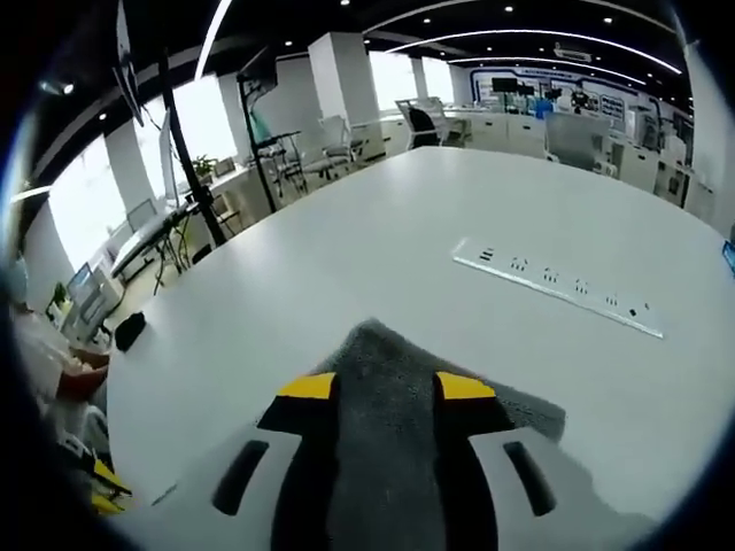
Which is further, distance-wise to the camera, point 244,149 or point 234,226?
point 244,149

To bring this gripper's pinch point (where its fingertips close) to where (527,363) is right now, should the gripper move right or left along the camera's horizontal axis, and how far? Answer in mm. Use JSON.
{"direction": "right", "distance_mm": 110}

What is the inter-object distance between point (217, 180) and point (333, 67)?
2824 millimetres

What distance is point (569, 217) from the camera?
315 mm

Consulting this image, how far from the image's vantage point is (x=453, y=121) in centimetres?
231.2

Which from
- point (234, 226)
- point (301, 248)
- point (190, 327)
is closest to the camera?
point (190, 327)

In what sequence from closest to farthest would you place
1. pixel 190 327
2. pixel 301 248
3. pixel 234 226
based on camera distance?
pixel 190 327 → pixel 301 248 → pixel 234 226

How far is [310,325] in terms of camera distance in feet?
0.801

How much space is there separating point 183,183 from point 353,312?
163.71 inches

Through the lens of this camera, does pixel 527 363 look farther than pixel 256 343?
No

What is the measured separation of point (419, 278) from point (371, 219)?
0.586 feet

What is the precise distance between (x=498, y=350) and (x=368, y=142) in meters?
3.970

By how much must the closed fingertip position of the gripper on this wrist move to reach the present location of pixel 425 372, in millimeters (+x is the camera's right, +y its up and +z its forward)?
(25, -27, 51)

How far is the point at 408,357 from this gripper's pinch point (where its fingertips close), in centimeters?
7.0

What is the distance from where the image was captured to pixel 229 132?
322.2 cm

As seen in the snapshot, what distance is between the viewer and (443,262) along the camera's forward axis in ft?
0.936

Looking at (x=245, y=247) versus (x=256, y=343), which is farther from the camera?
(x=245, y=247)

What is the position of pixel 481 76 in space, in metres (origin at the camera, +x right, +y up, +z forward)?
(2.856, 5.385, 4.782)

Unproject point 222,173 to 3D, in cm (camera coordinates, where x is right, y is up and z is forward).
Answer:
(-176.2, 105.7, 216.1)

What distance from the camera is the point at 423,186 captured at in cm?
49.9

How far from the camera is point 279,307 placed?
0.275m

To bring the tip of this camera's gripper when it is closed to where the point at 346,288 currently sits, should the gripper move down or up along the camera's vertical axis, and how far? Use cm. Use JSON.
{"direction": "up", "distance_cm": 3.2}

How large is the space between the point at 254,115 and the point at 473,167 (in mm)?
1504

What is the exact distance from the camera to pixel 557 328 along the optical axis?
0.582ft

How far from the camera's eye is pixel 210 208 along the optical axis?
59.3 cm

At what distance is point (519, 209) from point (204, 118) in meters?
4.782

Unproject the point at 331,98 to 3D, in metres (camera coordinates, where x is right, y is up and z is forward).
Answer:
(-0.831, 2.925, 3.384)
